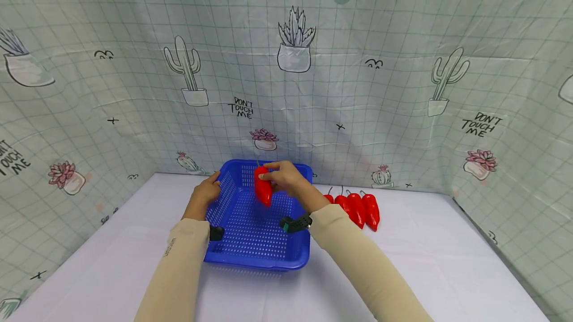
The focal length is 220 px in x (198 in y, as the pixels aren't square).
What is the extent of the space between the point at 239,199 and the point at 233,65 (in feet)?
1.334

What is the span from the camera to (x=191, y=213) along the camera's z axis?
41.9 cm

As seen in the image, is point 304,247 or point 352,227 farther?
point 304,247

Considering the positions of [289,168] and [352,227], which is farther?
[289,168]

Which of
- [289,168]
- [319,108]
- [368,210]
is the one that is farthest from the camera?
[368,210]

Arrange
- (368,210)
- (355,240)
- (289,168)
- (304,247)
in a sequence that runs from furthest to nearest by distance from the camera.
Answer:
(368,210), (289,168), (304,247), (355,240)

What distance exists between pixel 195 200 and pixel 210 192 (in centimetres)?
3.8

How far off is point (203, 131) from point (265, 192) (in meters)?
0.271

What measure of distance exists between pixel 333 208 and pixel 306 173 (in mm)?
257

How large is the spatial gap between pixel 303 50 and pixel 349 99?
16.4 cm

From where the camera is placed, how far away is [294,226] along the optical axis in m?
0.400

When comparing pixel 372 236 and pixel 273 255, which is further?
pixel 372 236

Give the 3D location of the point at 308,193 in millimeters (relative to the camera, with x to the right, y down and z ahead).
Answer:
(49, 68, 422)

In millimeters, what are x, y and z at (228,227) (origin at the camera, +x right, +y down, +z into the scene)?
(-145, 193, 573)

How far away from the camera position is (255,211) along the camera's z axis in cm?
62.6

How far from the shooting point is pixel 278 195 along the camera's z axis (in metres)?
0.662

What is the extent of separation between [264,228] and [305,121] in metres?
0.332

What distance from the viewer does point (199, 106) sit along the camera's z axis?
550mm

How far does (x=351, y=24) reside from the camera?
43.3cm

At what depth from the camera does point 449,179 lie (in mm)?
650

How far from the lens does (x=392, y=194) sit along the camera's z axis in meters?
0.701

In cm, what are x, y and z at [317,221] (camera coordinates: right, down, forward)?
(5.9, 11.7, 38.2)

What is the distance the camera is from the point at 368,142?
1.943 ft
